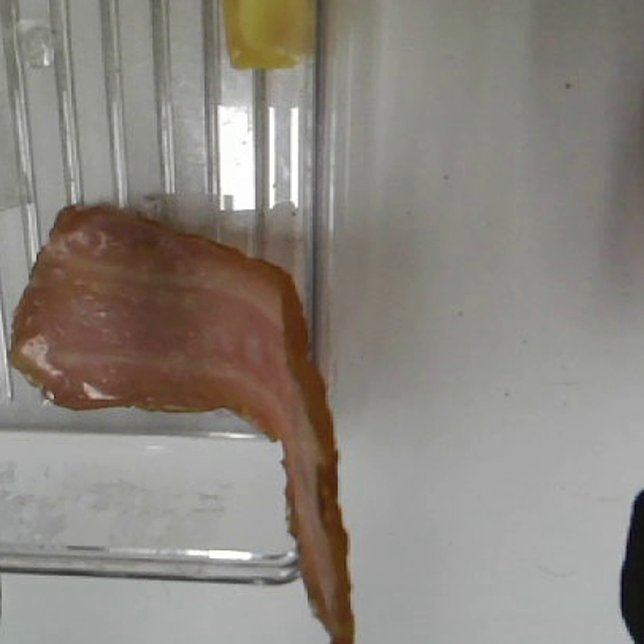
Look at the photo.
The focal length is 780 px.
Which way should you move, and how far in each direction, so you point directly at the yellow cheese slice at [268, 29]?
Left: 0.7 cm, up: 7.6 cm.
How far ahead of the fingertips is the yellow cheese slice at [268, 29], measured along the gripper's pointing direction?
6.3 cm.
